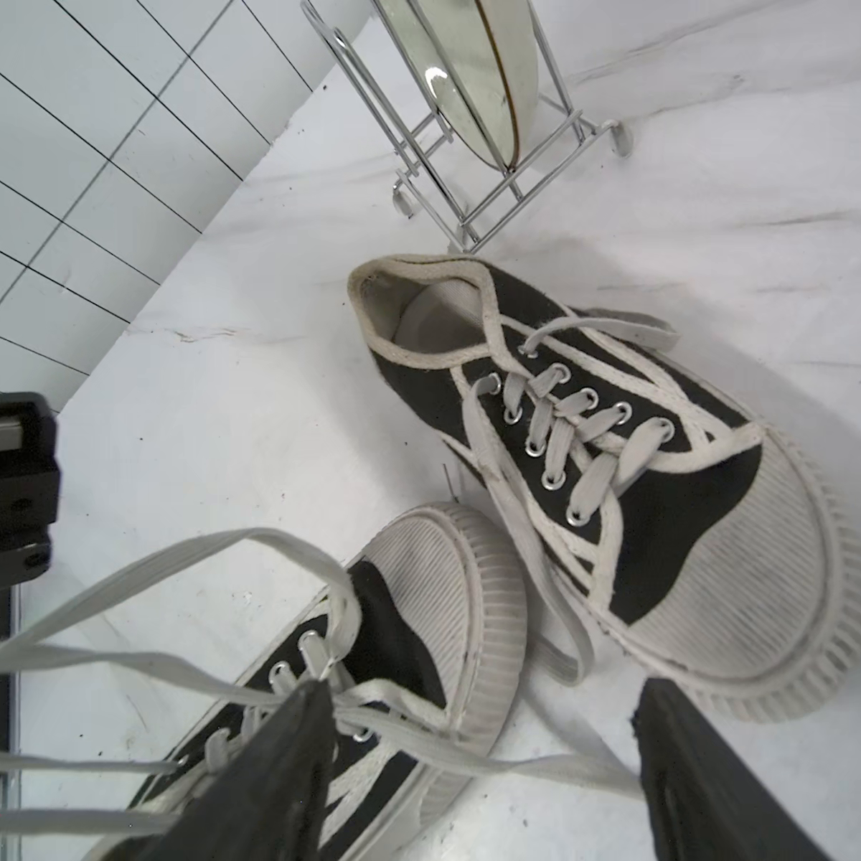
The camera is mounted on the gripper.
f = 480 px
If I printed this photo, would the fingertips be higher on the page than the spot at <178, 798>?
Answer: yes
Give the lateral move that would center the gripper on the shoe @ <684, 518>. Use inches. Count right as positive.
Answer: 2.6
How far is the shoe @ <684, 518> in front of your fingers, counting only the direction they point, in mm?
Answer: 72
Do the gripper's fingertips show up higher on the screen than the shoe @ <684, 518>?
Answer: no
